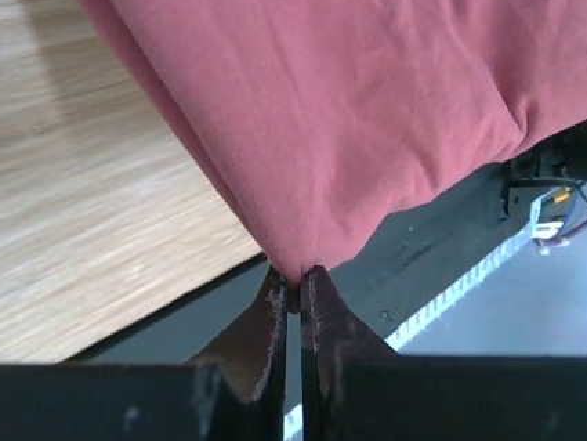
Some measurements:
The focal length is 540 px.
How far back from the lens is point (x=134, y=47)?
15.4 cm
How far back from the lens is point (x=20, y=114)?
18.1 cm
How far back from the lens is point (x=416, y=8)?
20.5 cm
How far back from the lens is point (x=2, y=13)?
16.8 cm
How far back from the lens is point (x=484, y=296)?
45.2 cm
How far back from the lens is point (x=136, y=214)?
22.1 cm
